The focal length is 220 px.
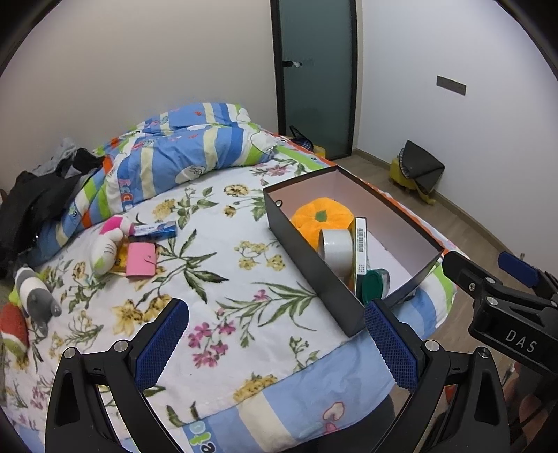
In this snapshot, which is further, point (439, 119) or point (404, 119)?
point (404, 119)

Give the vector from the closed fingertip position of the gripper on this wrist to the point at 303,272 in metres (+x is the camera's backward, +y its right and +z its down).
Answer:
(-0.285, 0.051, 0.033)

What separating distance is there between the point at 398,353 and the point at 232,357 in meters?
0.306

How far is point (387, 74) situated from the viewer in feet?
4.182

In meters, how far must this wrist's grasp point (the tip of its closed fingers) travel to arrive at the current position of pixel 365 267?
0.210

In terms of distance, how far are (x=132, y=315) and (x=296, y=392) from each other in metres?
0.357

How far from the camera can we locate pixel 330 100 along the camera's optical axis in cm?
154.9

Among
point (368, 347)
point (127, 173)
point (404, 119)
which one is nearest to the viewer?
point (368, 347)

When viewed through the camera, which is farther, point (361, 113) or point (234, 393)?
point (361, 113)

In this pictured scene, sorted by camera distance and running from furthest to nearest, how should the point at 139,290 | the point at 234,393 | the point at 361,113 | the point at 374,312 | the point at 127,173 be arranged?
1. the point at 361,113
2. the point at 127,173
3. the point at 139,290
4. the point at 234,393
5. the point at 374,312

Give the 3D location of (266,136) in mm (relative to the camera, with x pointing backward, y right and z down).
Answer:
(-785, -44, -403)

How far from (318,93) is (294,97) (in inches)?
9.60

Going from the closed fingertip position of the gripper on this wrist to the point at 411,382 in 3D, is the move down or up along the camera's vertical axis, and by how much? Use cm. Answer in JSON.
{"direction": "down", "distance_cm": 2.1}

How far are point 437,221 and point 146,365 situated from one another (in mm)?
1762

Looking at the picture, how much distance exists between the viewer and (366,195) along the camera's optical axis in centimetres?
44.5

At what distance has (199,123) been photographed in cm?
98.2

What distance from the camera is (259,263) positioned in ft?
1.469

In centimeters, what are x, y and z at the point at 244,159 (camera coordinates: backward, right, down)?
(-75.4, -12.3, -29.0)

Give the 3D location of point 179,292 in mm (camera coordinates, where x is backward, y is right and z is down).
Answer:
(-402, -201, 113)

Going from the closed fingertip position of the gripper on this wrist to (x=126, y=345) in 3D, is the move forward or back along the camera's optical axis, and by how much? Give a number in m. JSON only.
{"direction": "back", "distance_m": 0.066}

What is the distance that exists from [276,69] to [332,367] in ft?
5.433

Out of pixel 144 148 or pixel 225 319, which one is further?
pixel 144 148

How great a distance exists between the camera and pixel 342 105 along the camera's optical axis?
64.45 inches

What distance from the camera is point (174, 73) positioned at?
34.59 inches

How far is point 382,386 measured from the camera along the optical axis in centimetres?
24.7

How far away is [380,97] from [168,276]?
2089mm

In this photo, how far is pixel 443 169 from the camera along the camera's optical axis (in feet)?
4.233
